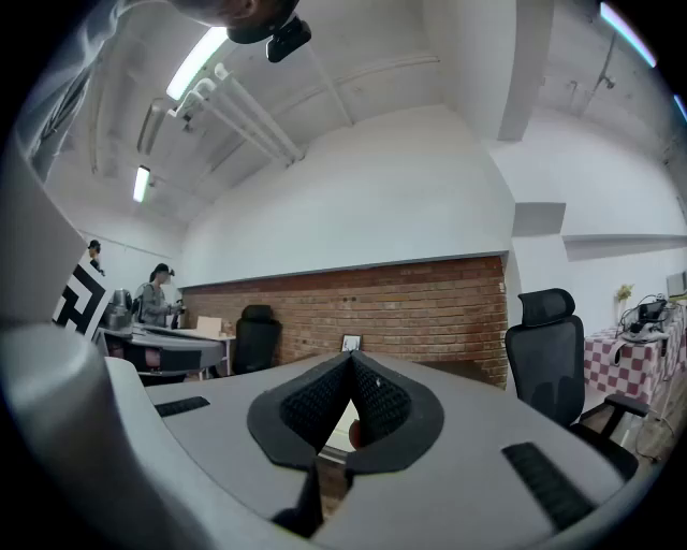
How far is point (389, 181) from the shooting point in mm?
1098

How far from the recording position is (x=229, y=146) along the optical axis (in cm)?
152.4

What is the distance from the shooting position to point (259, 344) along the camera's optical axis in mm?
1294

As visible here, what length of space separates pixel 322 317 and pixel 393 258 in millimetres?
719

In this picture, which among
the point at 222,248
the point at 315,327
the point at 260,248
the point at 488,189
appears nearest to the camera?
the point at 488,189

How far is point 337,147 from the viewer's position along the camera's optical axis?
139.6 cm

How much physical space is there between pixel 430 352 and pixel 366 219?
3.275 ft

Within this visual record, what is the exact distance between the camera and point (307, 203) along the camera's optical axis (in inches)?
54.22

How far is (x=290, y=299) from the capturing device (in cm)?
142.2

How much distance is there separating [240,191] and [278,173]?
2.804ft

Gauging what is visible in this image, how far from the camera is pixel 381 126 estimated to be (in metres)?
1.252

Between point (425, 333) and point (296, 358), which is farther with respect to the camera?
point (296, 358)

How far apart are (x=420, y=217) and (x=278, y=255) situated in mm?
1204

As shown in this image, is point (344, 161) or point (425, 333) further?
point (344, 161)

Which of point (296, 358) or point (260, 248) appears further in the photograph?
point (260, 248)

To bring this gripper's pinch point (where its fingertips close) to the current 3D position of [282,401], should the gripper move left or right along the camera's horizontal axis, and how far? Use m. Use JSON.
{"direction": "left", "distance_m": 0.022}

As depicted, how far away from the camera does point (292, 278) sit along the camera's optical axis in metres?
1.453

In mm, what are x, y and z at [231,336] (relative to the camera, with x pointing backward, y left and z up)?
(-1558, 1396, -726)

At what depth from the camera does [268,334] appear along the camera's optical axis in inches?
52.59

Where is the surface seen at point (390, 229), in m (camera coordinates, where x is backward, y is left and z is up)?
(-1.031, -0.255, 0.297)

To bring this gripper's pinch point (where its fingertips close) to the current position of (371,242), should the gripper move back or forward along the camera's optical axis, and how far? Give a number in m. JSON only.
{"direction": "forward", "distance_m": 0.960}

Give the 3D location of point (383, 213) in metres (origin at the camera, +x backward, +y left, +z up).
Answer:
(-1.068, -0.223, 0.423)

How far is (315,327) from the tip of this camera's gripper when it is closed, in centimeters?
126.0

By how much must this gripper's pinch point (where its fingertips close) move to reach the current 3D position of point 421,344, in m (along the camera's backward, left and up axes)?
(-0.847, -0.459, -0.400)

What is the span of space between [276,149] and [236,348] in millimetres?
2084

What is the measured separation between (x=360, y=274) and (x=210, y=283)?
219.4 cm

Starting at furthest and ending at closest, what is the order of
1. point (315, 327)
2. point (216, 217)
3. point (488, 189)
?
point (216, 217), point (315, 327), point (488, 189)
